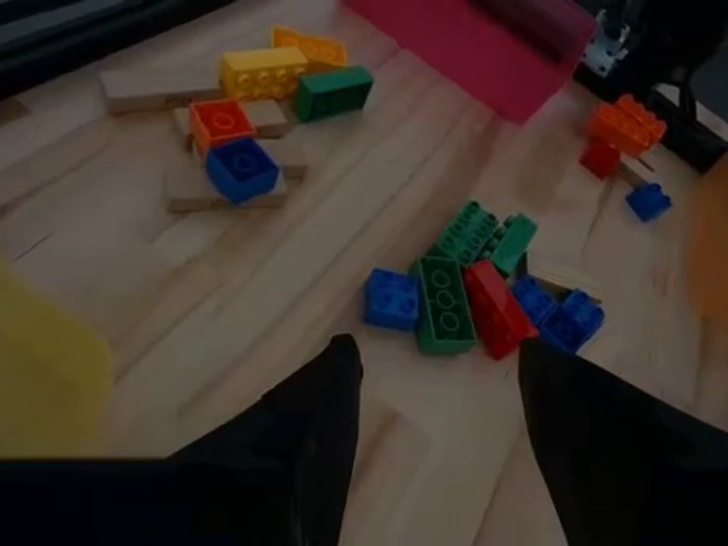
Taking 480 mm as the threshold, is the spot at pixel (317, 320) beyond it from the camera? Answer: No.
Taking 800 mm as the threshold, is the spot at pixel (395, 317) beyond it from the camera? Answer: No.
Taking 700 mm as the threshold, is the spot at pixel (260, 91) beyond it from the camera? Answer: No.
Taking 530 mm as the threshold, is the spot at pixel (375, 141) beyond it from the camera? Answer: No.
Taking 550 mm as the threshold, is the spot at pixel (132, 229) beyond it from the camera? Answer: No.
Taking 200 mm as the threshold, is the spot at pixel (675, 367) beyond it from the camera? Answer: Yes.
